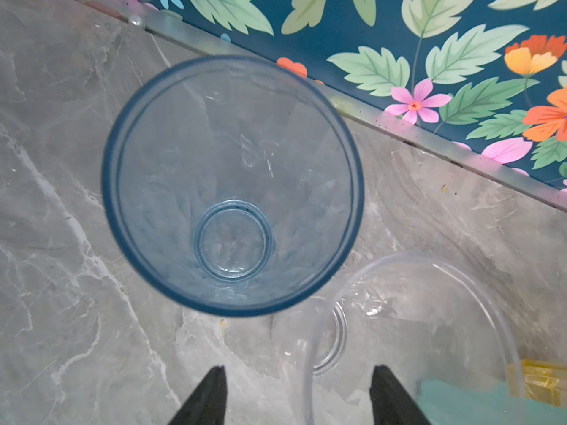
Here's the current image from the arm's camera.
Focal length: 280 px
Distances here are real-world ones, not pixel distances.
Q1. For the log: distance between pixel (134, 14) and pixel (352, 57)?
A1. 19.8 cm.

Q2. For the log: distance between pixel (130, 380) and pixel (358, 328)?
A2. 16.8 cm.

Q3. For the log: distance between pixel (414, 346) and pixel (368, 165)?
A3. 15.8 cm.

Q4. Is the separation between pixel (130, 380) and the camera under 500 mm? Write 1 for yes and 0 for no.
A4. 1

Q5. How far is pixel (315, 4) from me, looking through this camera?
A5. 22.9 cm.

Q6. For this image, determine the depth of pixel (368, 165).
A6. 26.7 cm.

